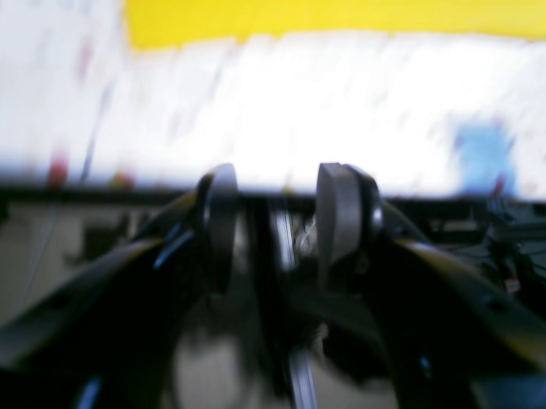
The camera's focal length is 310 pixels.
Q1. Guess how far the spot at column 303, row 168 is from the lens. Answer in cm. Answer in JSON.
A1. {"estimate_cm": 21.7}

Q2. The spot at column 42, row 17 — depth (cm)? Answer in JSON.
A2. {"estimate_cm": 19.8}

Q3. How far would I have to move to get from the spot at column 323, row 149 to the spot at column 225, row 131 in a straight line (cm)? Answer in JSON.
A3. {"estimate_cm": 7.1}

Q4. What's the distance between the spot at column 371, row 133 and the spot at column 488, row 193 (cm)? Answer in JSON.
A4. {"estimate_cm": 11.5}

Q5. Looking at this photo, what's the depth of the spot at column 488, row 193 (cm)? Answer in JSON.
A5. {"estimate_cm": 25.0}

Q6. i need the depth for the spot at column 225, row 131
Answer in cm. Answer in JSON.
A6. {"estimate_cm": 21.0}

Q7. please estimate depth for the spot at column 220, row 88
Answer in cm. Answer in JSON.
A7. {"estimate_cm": 21.6}

